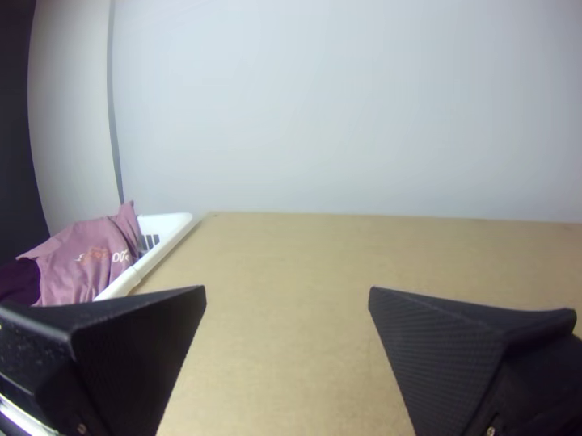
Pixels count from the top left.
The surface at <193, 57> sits 23.1 in from the camera.
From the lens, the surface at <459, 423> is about 1.8 in away.
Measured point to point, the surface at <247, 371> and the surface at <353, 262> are 7.9 in apart.
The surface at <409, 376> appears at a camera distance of 2.9 in.
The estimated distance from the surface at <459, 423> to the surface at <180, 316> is 3.5 in.
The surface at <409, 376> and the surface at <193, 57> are 29.2 in apart.
